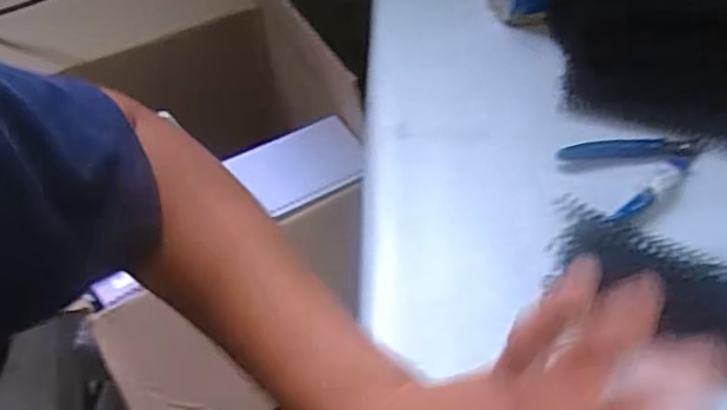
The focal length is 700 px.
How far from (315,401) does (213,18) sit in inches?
21.73

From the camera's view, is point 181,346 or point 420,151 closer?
point 420,151

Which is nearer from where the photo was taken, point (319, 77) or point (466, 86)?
point (466, 86)

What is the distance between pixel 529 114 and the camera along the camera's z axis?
21.47 inches

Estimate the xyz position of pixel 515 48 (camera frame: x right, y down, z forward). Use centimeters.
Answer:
(13.0, -13.3, 60.0)

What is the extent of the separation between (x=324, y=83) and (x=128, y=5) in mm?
223

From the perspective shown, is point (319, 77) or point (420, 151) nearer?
point (420, 151)

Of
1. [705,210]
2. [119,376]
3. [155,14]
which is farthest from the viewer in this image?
[155,14]

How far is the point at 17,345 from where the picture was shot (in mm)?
1172

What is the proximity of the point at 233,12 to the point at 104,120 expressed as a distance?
45.2 centimetres

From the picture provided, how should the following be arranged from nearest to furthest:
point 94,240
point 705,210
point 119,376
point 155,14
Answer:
point 94,240 < point 705,210 < point 119,376 < point 155,14

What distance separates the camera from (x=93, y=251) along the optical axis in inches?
11.74

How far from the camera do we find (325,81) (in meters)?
0.755

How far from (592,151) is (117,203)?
35.5 centimetres

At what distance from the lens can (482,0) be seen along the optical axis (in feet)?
2.140

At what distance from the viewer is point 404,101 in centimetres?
55.5

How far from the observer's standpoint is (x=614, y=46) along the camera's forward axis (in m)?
0.584

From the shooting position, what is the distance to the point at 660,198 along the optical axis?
0.500 meters

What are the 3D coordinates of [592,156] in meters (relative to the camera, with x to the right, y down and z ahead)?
(0.169, -0.036, 0.525)

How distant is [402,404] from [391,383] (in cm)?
1.3

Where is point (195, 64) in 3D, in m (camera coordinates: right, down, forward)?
(-0.186, -0.156, 0.766)

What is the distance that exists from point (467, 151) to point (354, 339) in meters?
0.244

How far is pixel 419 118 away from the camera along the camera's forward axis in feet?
1.770
